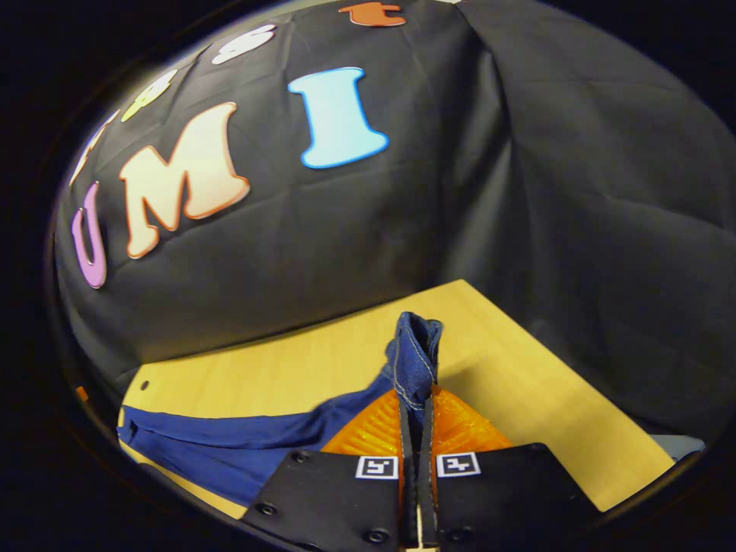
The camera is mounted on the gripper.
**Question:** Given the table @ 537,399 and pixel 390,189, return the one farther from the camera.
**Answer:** Pixel 390,189 is further.

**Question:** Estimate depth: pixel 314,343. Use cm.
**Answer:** Depth: 48.5 centimetres.

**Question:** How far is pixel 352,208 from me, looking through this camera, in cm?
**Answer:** It's about 47.9 centimetres away.

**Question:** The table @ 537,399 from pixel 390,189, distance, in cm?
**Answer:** My estimate is 49.2 centimetres.

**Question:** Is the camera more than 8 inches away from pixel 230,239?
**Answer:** Yep

